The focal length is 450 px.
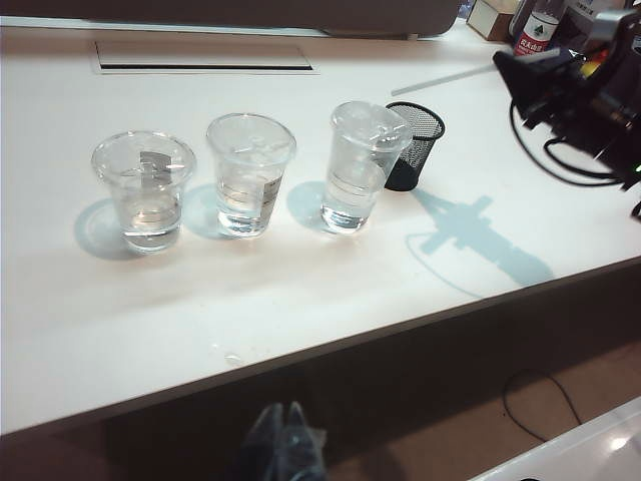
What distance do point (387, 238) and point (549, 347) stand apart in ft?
3.788

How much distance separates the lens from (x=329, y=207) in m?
0.583

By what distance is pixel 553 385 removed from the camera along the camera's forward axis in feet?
4.593

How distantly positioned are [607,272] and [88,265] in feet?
2.322

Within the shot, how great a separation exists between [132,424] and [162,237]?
77.4 cm

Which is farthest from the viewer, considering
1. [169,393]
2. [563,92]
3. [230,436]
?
[230,436]

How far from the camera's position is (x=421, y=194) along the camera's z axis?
2.284 feet

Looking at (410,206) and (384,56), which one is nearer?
(410,206)

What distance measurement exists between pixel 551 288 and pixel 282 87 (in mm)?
558

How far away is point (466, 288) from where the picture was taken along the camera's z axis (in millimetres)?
582

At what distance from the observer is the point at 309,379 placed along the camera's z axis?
48.93 inches

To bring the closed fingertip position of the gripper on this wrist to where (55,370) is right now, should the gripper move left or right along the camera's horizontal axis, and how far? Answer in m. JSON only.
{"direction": "left", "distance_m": 0.231}

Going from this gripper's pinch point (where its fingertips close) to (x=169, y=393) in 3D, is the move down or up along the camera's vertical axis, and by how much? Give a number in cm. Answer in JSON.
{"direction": "down", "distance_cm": 10.1}

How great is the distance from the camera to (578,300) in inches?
66.48

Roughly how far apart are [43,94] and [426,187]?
1.913 feet

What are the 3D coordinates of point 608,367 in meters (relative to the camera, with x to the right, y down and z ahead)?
(0.916, 0.412, 1.498)

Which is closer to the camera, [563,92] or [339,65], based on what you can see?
[563,92]

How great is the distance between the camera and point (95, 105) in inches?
26.40

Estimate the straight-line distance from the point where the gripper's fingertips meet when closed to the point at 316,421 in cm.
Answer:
115.2

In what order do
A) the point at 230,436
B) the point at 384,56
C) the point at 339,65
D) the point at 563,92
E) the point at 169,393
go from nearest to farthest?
the point at 169,393
the point at 563,92
the point at 339,65
the point at 384,56
the point at 230,436

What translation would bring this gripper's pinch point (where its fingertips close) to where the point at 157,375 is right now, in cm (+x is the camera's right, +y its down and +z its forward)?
(-14.8, 8.5, 32.4)

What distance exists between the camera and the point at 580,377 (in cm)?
144.4

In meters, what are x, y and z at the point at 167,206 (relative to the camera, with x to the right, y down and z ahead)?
(-0.168, -0.036, 0.474)

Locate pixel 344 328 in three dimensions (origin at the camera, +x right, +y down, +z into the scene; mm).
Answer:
(16, 95, 498)

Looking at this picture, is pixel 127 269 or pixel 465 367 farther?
pixel 465 367

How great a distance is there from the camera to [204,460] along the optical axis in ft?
3.463

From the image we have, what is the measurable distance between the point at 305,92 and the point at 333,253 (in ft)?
1.287
